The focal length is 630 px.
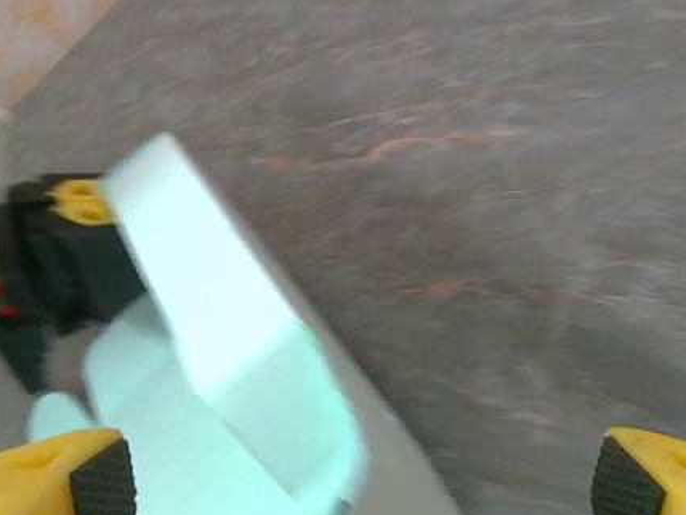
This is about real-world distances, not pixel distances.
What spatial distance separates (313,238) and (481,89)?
0.14 meters

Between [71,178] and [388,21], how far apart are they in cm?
26.8

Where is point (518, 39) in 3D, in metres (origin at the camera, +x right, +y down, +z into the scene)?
(0.114, -0.142, 0.397)

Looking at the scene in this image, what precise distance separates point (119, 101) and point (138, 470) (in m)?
0.36

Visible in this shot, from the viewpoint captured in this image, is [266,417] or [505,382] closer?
[266,417]

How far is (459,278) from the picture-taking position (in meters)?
0.32

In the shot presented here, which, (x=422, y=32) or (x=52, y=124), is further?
(x=52, y=124)

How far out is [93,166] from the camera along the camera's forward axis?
528 millimetres

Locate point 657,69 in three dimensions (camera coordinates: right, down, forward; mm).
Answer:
(177, -105, 339)

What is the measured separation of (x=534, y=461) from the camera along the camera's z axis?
0.26 metres

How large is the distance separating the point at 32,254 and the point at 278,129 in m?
0.22

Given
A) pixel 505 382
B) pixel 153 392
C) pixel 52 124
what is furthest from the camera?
pixel 52 124

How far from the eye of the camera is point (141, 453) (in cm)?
34.0

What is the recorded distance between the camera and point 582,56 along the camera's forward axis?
366 mm

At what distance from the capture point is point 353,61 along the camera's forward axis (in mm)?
455

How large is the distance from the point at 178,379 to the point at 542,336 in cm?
19.8

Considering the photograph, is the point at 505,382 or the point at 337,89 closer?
the point at 505,382

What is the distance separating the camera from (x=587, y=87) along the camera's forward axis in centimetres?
35.3

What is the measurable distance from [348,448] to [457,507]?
3.43 inches

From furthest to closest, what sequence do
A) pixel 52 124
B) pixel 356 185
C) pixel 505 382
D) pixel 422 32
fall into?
pixel 52 124, pixel 422 32, pixel 356 185, pixel 505 382

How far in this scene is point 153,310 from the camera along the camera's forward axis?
36.6 centimetres

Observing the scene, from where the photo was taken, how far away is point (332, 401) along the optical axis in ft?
0.67

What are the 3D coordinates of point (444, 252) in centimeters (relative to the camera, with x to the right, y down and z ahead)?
(5.5, -0.3, 33.6)
